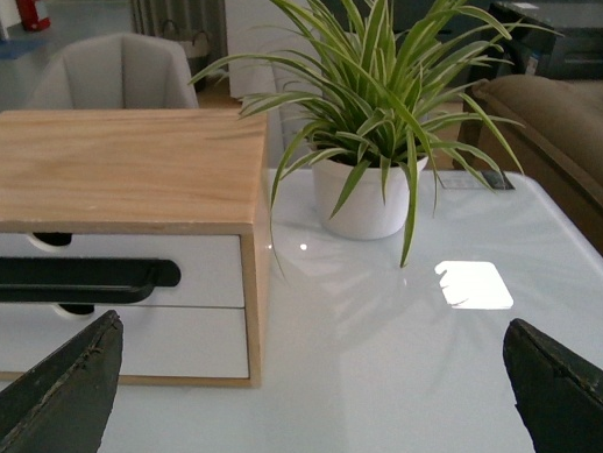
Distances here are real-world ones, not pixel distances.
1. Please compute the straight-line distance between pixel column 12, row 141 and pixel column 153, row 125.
159 millimeters
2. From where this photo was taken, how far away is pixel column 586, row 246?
742 millimeters
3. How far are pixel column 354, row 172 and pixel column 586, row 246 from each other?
418 millimeters
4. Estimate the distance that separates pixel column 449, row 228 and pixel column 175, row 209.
514 millimeters
